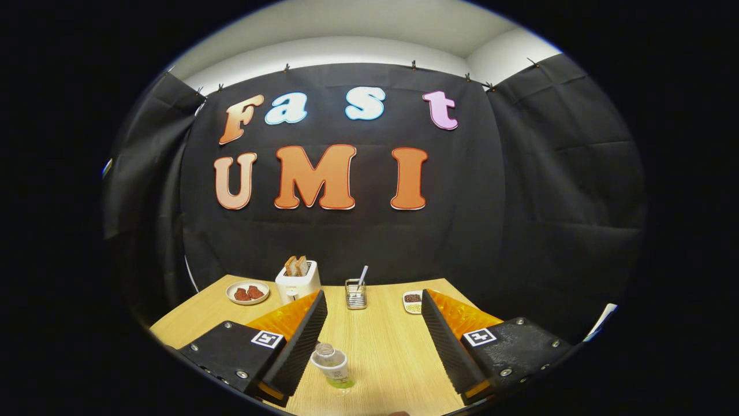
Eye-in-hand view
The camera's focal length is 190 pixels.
Question: Which is further into the scene, the wooden table at (387,340) or the round plate at (248,292)?
Answer: round plate

Question: So how far away from us is the small white dish at (411,301) in this picture? Report lengths in centimetres. Leave out the unit.
Answer: 58.1

Question: Camera-to-white toaster at (297,283) range? Report lengths in centimetres. Leave out the unit.
Answer: 48.1

Question: How distant is the wooden table at (387,340) from the round plate at (248,292)? Report lengths in centimetres. Leave out the unit.
Answer: 54.8

Question: Distance between the white toaster at (297,283) and the small white dish at (411,301) please
Report lengths in centimetres. Leave out the unit.
Answer: 38.1

Question: distance between the spot at pixel (250,276) and the spot at pixel (351,84)? Report lengths in centimetres. Leave out the unit.
Answer: 118.9

Question: Find the distance between the spot at pixel (356,356) and the spot at pixel (305,323). Report lengths in centimetres. Leave out the unit.
Answer: 37.3

Question: What's the z-distance of the spot at pixel (250,276) from the camera? Report lengths in centimetres. Leave out the unit.
Answer: 75.0

